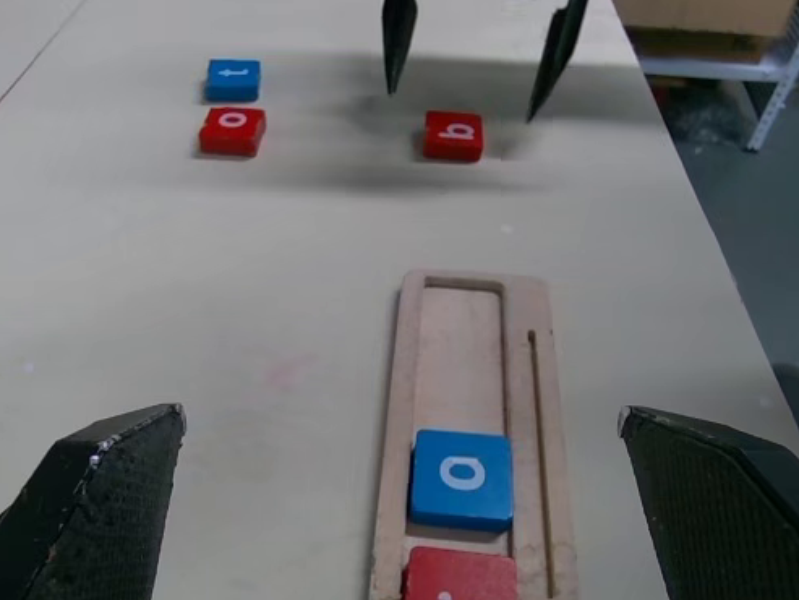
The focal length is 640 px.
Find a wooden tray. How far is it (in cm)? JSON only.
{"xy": [472, 362], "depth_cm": 24.3}
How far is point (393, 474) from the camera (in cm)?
21.0
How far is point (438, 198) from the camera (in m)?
0.313
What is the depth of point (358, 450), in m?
0.220
